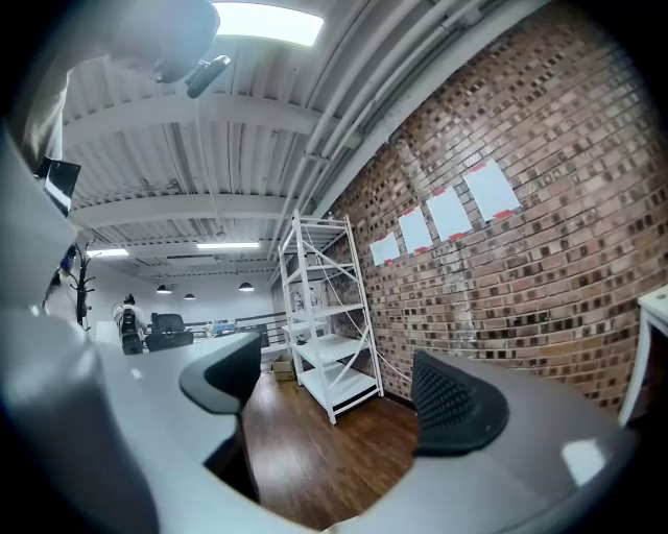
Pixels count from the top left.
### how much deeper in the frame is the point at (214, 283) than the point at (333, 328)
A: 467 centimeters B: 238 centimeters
B

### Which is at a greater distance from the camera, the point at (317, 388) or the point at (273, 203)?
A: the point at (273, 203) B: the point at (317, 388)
A

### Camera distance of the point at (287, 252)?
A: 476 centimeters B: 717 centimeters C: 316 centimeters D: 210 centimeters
D

